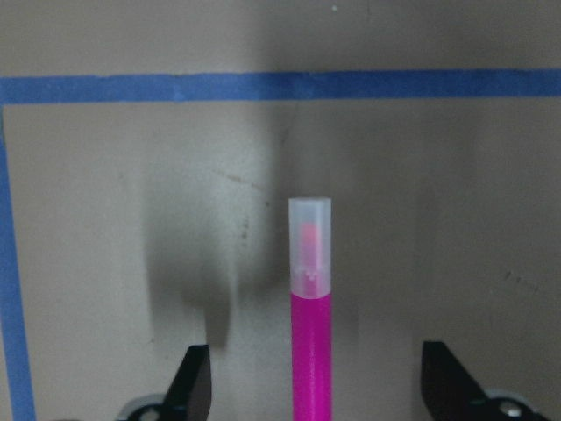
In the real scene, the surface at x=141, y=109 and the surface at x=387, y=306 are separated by 12.3 centimeters, point to point.
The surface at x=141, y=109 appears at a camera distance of 15.3 centimeters.
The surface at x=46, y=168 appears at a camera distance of 15.6 centimeters.
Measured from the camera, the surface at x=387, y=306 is 16.4 centimeters away.
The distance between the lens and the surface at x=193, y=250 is 16.1 centimeters.
